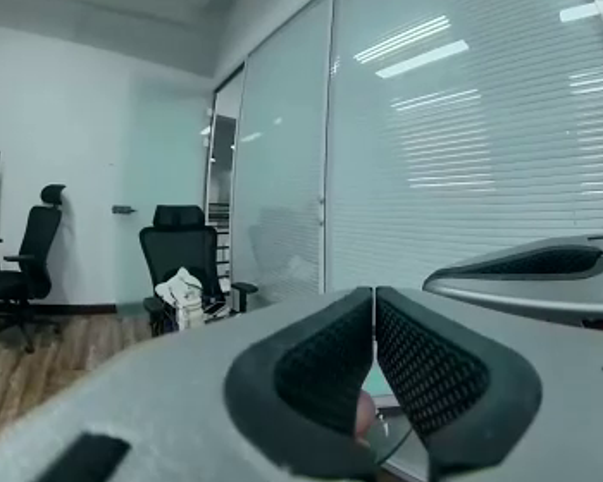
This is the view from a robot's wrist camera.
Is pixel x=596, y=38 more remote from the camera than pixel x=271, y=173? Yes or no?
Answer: no
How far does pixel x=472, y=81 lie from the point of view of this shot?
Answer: 0.56 m
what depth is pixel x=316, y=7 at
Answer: 1.13 m
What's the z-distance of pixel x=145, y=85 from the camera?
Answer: 2.27 m
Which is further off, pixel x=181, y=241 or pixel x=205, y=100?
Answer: pixel x=205, y=100
